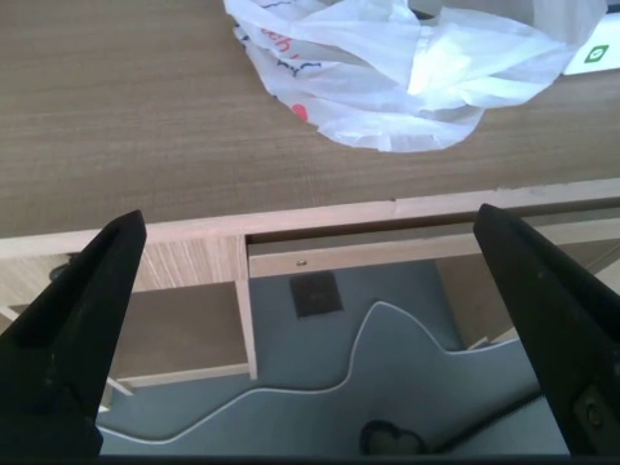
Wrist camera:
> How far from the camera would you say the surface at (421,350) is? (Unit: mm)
About 1053 millimetres.
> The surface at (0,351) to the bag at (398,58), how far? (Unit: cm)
approx 31.4 centimetres
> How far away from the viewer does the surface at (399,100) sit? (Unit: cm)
Approximately 34.4 centimetres.
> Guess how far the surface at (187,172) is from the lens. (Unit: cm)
It's about 34.5 centimetres away.
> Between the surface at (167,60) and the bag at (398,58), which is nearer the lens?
the bag at (398,58)
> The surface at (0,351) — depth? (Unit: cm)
7.2 centimetres, roughly.
